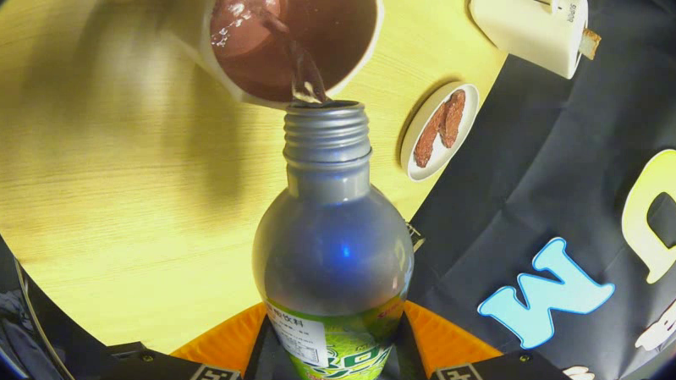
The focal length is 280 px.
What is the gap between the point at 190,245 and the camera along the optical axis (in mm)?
272

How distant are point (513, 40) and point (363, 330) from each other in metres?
0.46

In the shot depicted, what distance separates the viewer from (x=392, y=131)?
1.214 ft

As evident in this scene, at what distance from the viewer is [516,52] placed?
0.35m

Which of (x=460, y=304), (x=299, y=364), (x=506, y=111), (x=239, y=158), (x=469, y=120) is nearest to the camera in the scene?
(x=299, y=364)

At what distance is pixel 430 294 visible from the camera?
682 mm

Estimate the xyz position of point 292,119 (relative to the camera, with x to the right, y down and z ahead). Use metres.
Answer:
(-0.013, -0.024, 0.078)

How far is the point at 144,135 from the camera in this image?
6.60 inches

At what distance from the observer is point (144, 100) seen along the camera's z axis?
15.0 cm

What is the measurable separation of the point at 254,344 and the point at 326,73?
5.64 inches

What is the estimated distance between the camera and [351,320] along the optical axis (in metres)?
0.09

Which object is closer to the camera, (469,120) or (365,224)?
(365,224)

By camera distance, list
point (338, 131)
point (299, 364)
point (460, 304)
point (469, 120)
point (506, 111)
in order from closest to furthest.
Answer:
point (338, 131) → point (299, 364) → point (469, 120) → point (506, 111) → point (460, 304)

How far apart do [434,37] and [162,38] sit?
0.30 meters

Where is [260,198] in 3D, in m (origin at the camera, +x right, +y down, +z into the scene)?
(-0.084, 0.010, 0.290)

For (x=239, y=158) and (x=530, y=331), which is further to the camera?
(x=530, y=331)

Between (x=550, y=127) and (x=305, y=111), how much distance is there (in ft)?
2.07

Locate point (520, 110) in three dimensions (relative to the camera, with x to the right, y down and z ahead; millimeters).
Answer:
(412, -208, 504)

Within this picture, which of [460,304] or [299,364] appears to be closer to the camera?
[299,364]

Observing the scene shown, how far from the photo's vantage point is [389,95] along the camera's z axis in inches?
12.41

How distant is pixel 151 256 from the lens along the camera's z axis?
0.25 m

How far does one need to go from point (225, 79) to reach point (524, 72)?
670mm

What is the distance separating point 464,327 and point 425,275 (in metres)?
0.21
